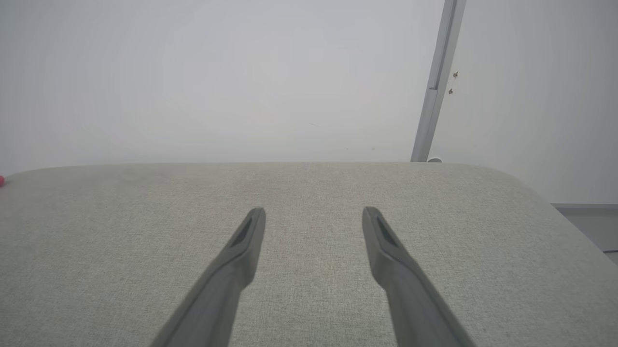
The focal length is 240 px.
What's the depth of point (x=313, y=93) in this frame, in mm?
~542 mm
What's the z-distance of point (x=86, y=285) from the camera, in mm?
~244 mm
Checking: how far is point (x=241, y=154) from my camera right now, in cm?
~62 cm
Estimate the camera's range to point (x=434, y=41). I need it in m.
~0.48 m
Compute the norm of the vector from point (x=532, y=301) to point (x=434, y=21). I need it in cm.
~49 cm
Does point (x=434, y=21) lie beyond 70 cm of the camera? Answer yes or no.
no
